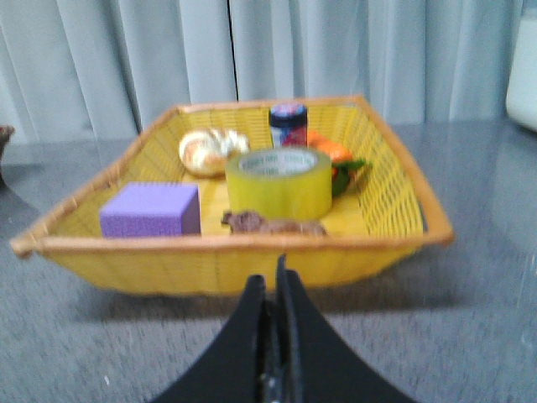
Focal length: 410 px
Sliding the dark-lidded jar at 288,119 straight sideways in the image until it meets the bread roll at 205,149, which direction would it travel: left or right?
=> left
In this frame rotated by 180 degrees, is the dark-lidded jar at 288,119 to the left or right of the bread roll at 205,149?
=> left
